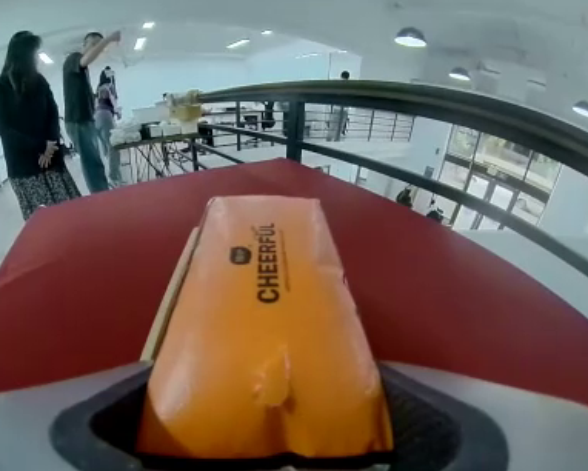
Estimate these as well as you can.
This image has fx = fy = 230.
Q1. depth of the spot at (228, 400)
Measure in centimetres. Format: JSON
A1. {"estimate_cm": 6.6}

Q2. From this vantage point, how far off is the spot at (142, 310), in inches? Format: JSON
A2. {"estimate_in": 8.6}

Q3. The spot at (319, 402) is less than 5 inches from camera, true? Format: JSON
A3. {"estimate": true}

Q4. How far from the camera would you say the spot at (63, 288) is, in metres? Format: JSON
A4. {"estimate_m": 0.218}

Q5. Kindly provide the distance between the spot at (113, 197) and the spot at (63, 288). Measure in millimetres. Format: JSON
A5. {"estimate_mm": 338}

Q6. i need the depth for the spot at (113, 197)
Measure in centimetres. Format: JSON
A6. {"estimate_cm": 47.4}

